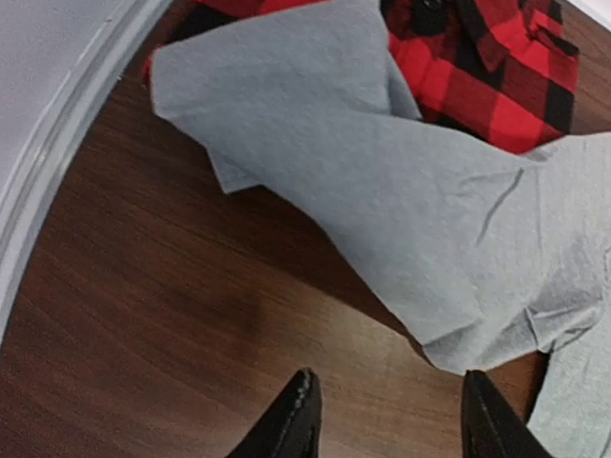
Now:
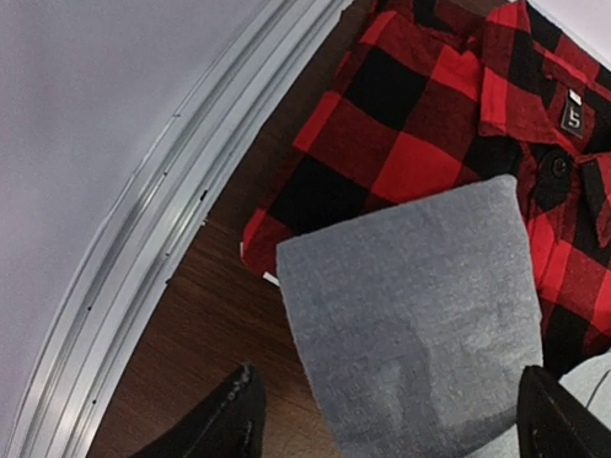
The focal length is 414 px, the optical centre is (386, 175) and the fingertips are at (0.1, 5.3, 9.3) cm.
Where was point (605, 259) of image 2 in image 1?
[497, 84]
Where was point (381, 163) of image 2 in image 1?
[261, 3]
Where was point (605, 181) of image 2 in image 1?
[484, 14]
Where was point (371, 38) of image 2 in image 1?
out of view
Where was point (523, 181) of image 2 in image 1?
[397, 13]
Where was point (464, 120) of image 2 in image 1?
out of view
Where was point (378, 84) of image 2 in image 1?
out of view
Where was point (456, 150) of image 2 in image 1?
out of view
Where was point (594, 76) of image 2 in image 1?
out of view
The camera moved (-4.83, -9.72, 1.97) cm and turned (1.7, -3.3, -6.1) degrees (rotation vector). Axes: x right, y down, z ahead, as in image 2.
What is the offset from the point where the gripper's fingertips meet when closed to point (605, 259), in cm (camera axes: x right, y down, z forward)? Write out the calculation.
Match in image 1: (497, 84)
Lens distortion: too large to triangulate
Depth ≈ 23.6 cm
Right of the camera ≈ 14.0 cm
Down from the camera ≈ 5.4 cm
Offset = (right, down, depth) - fingertips = (14.0, 5.4, 23.6) - (0.1, 5.3, 9.3) = (13.9, 0.1, 14.3) cm
Would closing now pinch that exact spot? no
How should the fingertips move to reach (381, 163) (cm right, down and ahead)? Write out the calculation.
Match in image 1: (261, 3)
Lens distortion: too large to triangulate
Depth ≈ 21.1 cm
Right of the camera = (x - centre x) · depth / focal length = (381 - 386) · 21.1 / 414 = -0.3 cm
Down from the camera = (y - centre y) · depth / focal length = (163 - 175) · 21.1 / 414 = -0.6 cm
Offset = (right, down, depth) - fingertips = (-0.3, -0.6, 21.1) - (0.1, 5.3, 9.3) = (-0.4, -5.9, 11.8) cm
Would closing now pinch that exact spot? no
